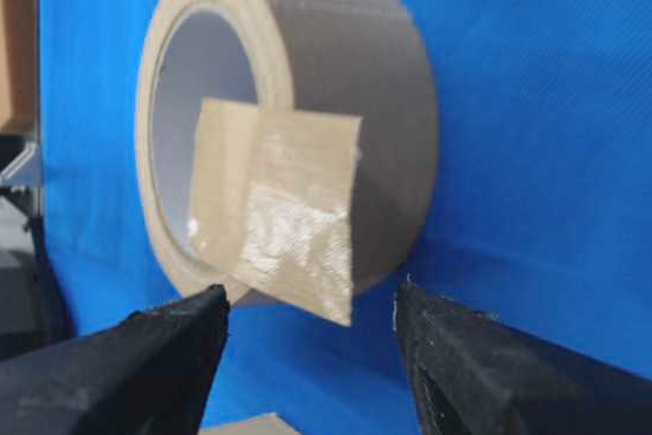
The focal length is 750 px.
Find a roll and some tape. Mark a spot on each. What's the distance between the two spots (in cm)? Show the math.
Roll: pixel (384, 130), depth ≈ 19.8 cm
Tape: pixel (279, 205), depth ≈ 19.2 cm
Offset across the image ≈ 3.4 cm
Depth offset = 19.8 - 19.2 = 0.6 cm
Straight-line distance = sqrt(offset across the image^2 + depth offset^2) = sqrt(3.4^2 + 0.6^2) = 3.5 cm
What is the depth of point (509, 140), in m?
0.19
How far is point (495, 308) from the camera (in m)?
0.20
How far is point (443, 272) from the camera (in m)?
0.21
